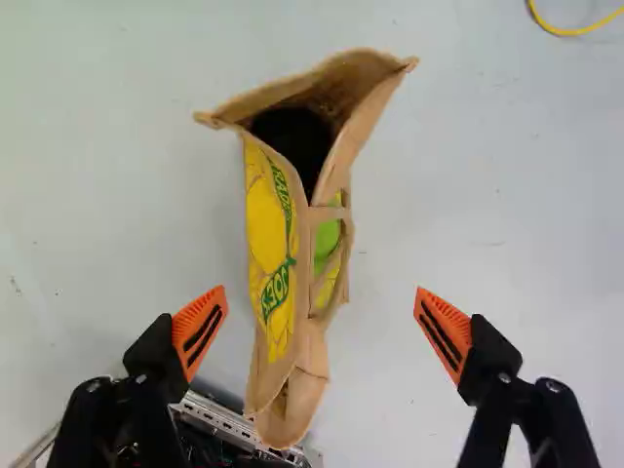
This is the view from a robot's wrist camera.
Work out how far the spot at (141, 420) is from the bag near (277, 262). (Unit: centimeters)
The distance from the spot at (141, 420) to the bag near (277, 262) is 29.2 cm.

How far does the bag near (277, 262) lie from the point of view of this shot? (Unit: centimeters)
From where the picture was taken, the bag near (277, 262) is about 37.8 cm away.

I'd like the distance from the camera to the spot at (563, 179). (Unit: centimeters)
From the lens, the spot at (563, 179) is about 54.3 cm away.

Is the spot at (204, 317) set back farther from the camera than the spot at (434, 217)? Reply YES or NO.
NO

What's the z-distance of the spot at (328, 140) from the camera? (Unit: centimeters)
From the look of it, the spot at (328, 140) is 48.2 cm from the camera.

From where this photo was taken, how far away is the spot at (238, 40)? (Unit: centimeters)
The spot at (238, 40) lies at roughly 45.2 cm from the camera.

